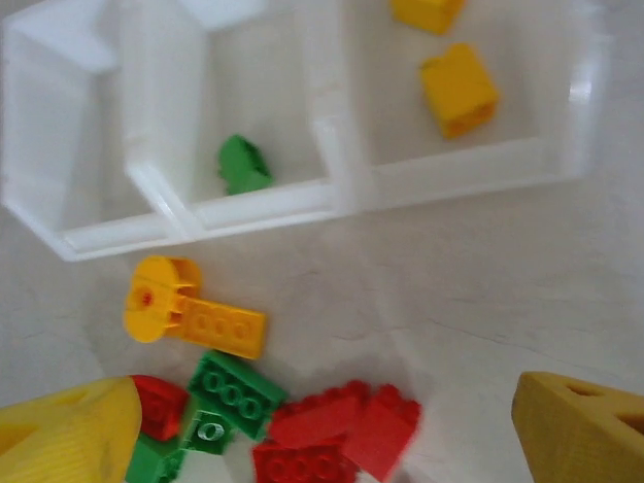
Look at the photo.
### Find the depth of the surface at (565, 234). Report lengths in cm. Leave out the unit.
23.6

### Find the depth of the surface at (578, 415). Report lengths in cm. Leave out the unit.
7.1

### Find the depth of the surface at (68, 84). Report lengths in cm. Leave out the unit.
33.4

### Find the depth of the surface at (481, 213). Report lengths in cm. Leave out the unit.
25.2

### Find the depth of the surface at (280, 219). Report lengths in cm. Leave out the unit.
26.0

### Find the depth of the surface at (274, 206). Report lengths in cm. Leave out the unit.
25.4

